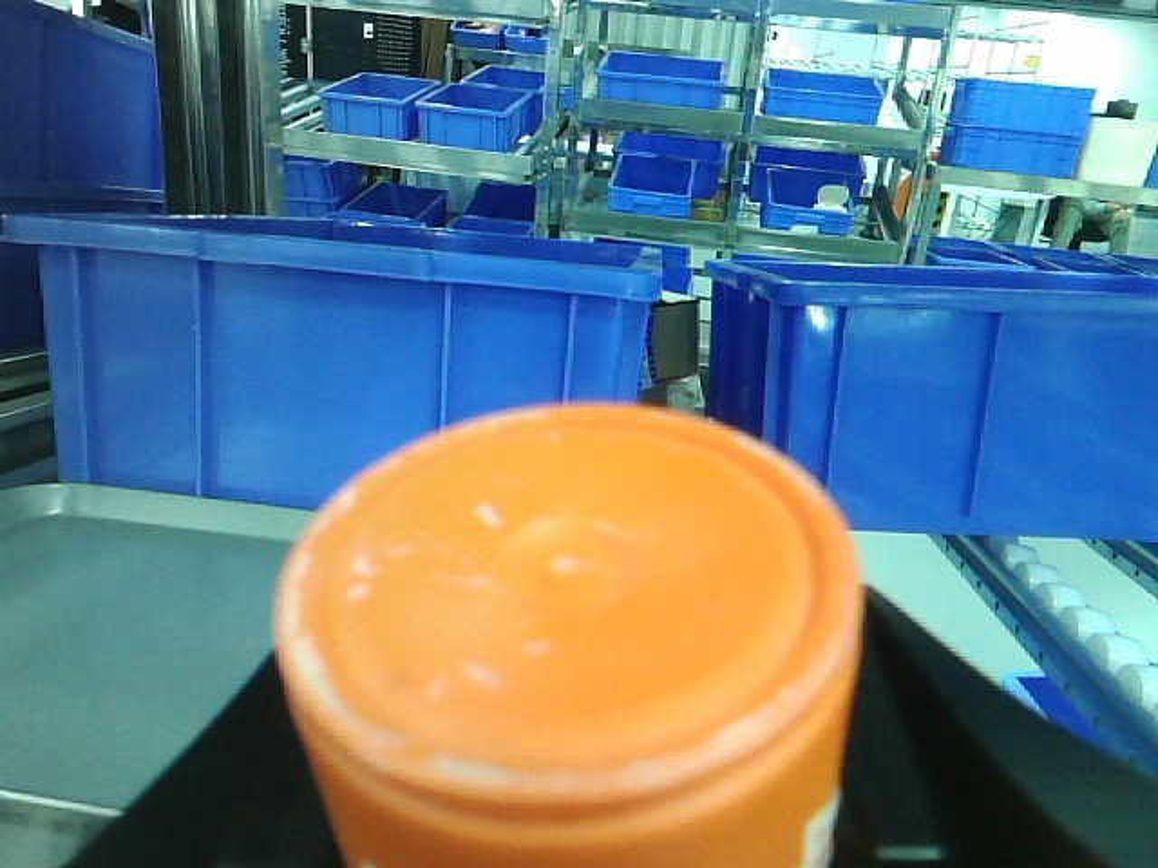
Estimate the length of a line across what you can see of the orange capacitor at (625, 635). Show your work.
Actual size ≈ 4.9 cm
Edges: (275, 635), (860, 635)
Size in pixels = 860 − 275 = 585 px
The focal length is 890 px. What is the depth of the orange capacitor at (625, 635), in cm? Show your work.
Depth = focal length × actual size / size in pixels = 890 × 4.9 / 585 = 7.5 cm
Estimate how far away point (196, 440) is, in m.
0.516
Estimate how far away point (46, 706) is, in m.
0.338
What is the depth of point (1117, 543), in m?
0.661
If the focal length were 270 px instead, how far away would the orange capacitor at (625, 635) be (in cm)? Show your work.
Depth = focal length × actual size / size in pixels = 270 × 4.9 / 585 = 2.3 cm
